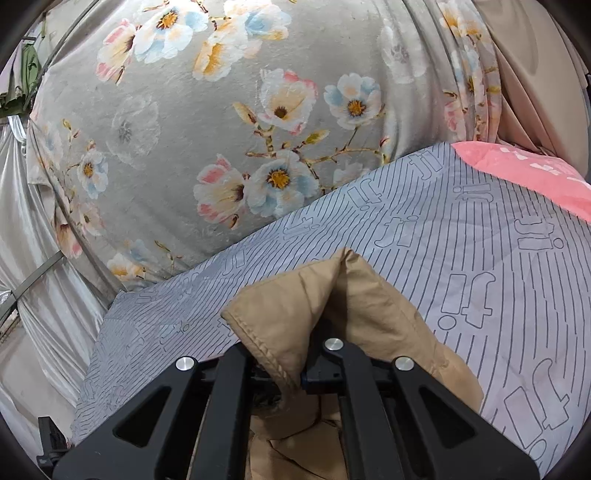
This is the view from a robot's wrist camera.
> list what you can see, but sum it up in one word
Fabrics
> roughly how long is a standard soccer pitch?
About 105 metres
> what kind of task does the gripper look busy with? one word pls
Laundry
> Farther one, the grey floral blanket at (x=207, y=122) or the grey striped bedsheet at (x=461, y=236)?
The grey floral blanket sits farther back.
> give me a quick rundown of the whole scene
A black gripper is holding a bunched-up piece of tan fabric over a grey-blue striped cloth. Behind it is a grey fabric with a floral print, with a bit of pink cloth at the right. Shiny pale fabric hangs on the left side.
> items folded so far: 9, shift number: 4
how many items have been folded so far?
9 items have been folded so far.
